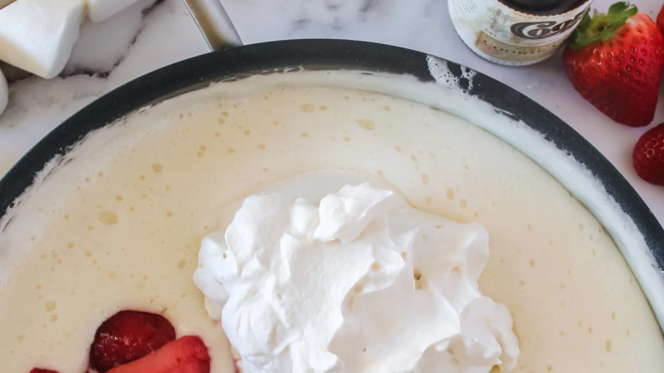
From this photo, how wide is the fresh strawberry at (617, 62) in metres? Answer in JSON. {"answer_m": 0.034}
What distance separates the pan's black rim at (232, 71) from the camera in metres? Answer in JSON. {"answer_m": 0.453}
